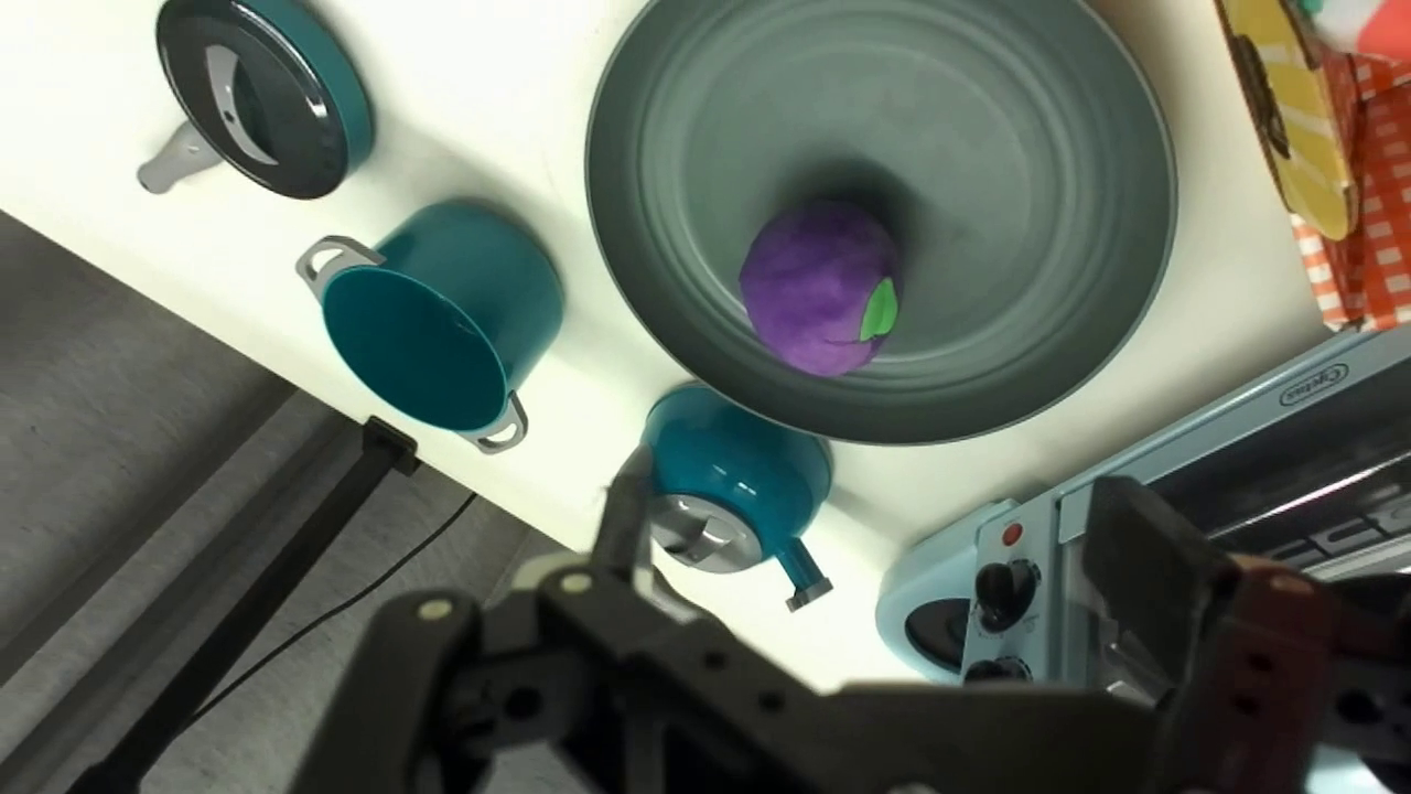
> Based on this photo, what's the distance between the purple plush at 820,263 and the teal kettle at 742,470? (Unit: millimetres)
169 millimetres
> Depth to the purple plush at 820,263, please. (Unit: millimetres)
335 millimetres
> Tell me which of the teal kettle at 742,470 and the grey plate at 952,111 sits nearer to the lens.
The grey plate
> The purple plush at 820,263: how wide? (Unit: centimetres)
6.7 centimetres
